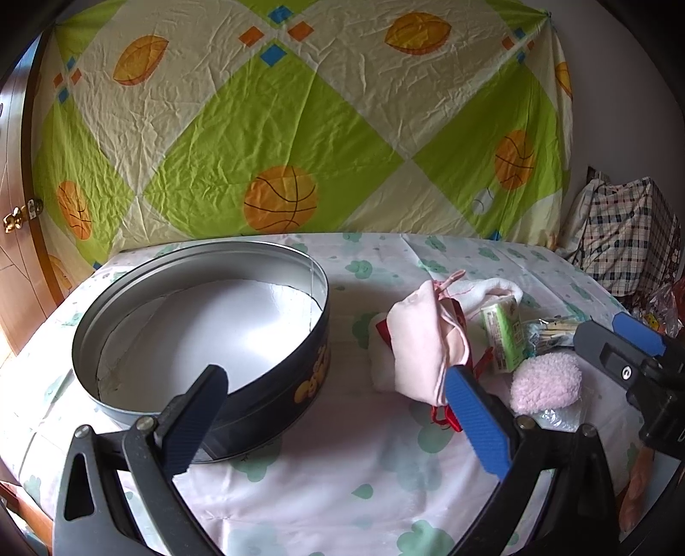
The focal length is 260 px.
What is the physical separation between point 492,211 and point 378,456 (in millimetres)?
599

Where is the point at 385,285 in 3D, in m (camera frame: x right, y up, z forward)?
(0.072, 0.009, 0.367)

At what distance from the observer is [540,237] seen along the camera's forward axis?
54.9cm

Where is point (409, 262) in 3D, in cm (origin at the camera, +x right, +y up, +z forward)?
(12.8, 5.1, 43.2)

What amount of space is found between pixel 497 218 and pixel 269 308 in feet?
1.88

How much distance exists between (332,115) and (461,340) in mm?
421

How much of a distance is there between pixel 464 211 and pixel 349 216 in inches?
10.62

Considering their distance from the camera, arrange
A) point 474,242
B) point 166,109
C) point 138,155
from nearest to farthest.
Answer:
point 166,109
point 138,155
point 474,242

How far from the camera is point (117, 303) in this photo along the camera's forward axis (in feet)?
0.78

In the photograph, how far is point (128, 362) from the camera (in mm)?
208

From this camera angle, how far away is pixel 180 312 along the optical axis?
0.946 ft

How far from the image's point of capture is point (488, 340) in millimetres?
217

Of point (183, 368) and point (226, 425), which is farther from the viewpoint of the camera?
point (183, 368)

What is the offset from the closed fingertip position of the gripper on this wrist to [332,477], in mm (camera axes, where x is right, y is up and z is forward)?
(-2, -90, 14)

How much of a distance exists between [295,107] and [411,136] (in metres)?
0.22

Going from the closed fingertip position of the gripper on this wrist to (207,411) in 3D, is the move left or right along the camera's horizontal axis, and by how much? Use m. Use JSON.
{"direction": "left", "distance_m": 0.048}

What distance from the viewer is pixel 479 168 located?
18.73 inches

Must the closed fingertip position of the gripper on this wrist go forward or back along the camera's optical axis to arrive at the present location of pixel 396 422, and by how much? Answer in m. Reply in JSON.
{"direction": "forward", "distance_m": 0.053}

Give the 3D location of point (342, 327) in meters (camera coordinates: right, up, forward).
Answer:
(0.008, -0.038, 0.287)

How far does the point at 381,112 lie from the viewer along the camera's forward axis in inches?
15.44

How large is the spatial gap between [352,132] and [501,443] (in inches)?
19.18

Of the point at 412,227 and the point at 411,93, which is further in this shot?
the point at 412,227

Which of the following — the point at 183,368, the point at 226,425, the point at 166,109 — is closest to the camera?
the point at 226,425

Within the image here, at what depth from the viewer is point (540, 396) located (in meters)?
0.15

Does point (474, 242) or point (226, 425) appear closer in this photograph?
point (226, 425)

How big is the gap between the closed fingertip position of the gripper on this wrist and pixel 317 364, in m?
0.07

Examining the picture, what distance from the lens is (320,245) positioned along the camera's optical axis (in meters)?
0.49
